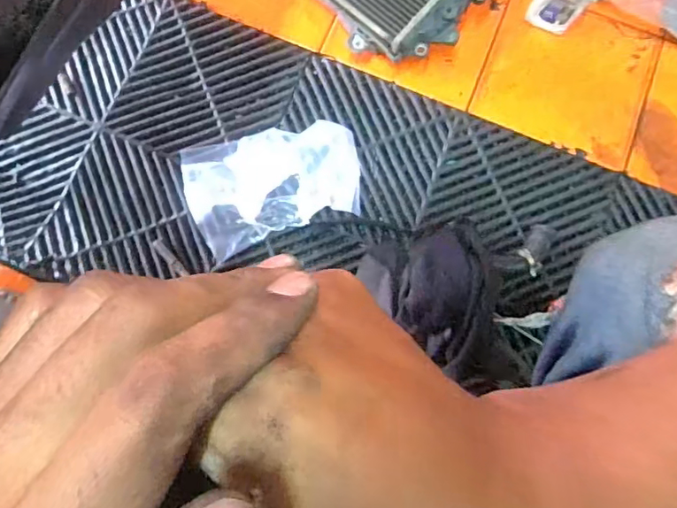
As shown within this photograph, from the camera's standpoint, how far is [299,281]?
13.1cm

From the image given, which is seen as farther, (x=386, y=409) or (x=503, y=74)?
(x=503, y=74)

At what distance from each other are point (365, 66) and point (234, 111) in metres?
0.177

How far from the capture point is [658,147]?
69.5cm

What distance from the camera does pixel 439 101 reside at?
2.218 ft

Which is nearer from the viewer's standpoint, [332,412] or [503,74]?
[332,412]

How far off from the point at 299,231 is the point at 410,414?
1.686 feet

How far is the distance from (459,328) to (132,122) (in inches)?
17.60

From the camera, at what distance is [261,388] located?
0.114 metres

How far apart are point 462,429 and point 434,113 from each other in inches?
22.66

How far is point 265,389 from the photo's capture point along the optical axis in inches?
4.49

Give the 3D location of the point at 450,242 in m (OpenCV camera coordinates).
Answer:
(0.115, -0.016, 0.585)

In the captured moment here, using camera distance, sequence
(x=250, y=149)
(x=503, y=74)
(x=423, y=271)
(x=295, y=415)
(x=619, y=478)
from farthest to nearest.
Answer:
(x=503, y=74) → (x=250, y=149) → (x=423, y=271) → (x=619, y=478) → (x=295, y=415)

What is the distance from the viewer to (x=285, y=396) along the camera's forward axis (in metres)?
0.114

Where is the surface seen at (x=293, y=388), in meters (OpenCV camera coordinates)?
(-0.010, 0.028, 0.115)

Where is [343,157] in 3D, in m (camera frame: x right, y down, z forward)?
(0.005, -0.112, 0.601)

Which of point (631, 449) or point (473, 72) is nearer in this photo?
point (631, 449)

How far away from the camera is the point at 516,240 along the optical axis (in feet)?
2.178

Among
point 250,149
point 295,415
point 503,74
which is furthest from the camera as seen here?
point 503,74

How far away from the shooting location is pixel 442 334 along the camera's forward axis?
0.553m

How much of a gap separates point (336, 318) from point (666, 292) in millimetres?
162

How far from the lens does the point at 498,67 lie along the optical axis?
0.690 metres

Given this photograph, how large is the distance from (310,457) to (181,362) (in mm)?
34
